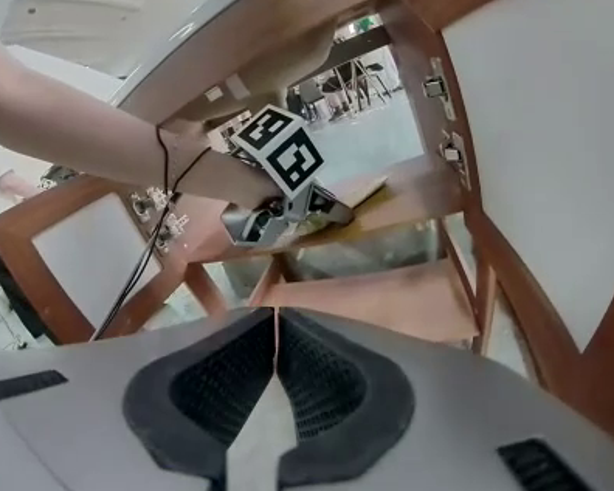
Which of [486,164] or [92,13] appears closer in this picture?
[486,164]

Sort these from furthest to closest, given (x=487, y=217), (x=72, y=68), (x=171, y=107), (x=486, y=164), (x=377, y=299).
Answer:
(x=72, y=68)
(x=377, y=299)
(x=171, y=107)
(x=487, y=217)
(x=486, y=164)

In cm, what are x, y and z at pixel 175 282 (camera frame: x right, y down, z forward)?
(-27.6, 8.9, 46.3)

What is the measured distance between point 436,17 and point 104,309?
577mm

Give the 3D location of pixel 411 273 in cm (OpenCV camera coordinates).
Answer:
(26.9, 7.8, 60.1)

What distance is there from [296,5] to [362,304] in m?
0.59

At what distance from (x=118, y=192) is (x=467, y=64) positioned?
0.53 metres

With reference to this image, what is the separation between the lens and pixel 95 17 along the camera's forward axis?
255.3cm

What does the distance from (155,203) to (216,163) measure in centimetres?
29.6

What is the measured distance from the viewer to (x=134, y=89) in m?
0.24

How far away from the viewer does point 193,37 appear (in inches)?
7.48

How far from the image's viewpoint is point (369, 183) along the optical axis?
0.42m

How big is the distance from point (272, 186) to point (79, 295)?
1.226 feet

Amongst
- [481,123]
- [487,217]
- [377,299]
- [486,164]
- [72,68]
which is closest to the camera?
[481,123]

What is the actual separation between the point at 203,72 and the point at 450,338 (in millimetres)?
612

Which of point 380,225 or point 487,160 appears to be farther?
point 380,225

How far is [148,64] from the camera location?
218 millimetres

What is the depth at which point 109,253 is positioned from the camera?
1.118 feet

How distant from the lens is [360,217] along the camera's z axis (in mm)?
358

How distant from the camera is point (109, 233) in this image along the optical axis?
1.118 ft

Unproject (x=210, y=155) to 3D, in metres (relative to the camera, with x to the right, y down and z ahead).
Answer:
(-0.097, -0.088, 0.209)

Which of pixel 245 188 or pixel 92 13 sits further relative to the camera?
pixel 92 13

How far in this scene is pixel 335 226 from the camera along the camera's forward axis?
14.32 inches
